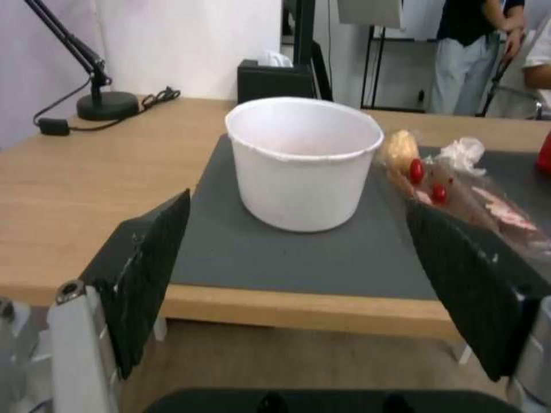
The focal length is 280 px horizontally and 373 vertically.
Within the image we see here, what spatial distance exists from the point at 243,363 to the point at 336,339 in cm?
40.6

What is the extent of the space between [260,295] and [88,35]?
834mm

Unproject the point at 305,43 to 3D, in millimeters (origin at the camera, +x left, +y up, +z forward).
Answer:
(-101, 414, 937)

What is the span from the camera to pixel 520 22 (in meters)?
1.778

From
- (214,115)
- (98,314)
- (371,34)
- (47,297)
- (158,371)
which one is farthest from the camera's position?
(371,34)

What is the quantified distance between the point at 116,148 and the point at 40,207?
185 millimetres

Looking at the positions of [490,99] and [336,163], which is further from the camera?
[490,99]

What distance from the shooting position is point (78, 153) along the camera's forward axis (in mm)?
539

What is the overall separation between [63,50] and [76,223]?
648 millimetres

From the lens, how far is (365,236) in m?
0.384

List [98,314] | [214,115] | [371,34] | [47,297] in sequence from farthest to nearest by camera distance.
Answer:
[371,34] → [214,115] → [47,297] → [98,314]

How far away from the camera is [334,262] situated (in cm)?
34.4

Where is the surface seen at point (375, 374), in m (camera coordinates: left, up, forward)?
(-0.396, -0.501, 1.103)

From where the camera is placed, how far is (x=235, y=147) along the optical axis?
0.369m

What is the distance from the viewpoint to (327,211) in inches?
14.38

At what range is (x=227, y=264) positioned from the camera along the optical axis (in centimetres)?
33.5

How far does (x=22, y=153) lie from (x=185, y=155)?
0.307 metres

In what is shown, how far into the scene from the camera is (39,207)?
0.406m

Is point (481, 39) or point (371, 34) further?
point (371, 34)

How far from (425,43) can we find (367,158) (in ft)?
9.544

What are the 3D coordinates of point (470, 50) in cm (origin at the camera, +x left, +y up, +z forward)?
(-133.4, 80.6, 189.6)

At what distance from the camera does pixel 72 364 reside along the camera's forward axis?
0.060 metres

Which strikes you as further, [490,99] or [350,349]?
[490,99]
